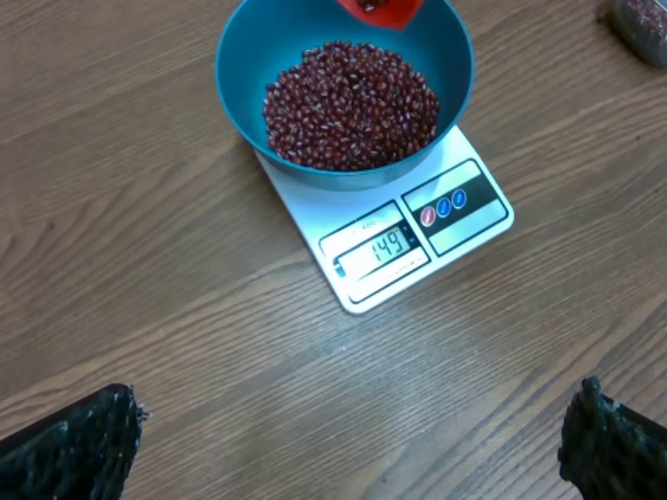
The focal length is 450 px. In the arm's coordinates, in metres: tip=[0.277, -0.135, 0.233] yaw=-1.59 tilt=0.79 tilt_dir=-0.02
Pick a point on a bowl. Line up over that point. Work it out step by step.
Bowl: at (231, 77)
Going straight down, the gripper lands at: (354, 408)
Offset right in the image ≈ -0.086 m
Offset up in the image ≈ 0.209 m
Image right, in the arm's axes = (cos(yaw), sin(yaw)) = (cos(-1.59), sin(-1.59)) = (-0.019, -1.000)
Image up, in the arm's axes = (-sin(yaw), cos(yaw)) = (1.000, -0.019)
Move = offset right × image right + offset up × image up = -0.086 × (-0.019, -1.000) + 0.209 × (1.000, -0.019) = (0.211, 0.082) m
Target = tip + move = (0.277, -0.135) + (0.211, 0.082) = (0.488, -0.053) m
Distance to move = √(0.211² + 0.082²) = 0.226 m
Lined up before moving (within 0.02 m)? 0.226 ≥ 0.02, so no
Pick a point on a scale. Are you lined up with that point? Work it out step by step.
Scale: at (448, 221)
Going straight down, the gripper lands at: (354, 408)
Offset right in the image ≈ 0.070 m
Offset up in the image ≈ 0.137 m
Image right, in the arm's axes = (cos(yaw), sin(yaw)) = (cos(-1.59), sin(-1.59)) = (-0.019, -1.000)
Image up, in the arm's axes = (-sin(yaw), cos(yaw)) = (1.000, -0.019)
Move = offset right × image right + offset up × image up = 0.070 × (-0.019, -1.000) + 0.137 × (1.000, -0.019) = (0.136, -0.073) m
Target = tip + move = (0.277, -0.135) + (0.136, -0.073) = (0.413, -0.208) m
Distance to move = √(0.136² + (-0.073)²) = 0.154 m
Lined up (within 0.02 m)? 0.154 ≥ 0.02, so no
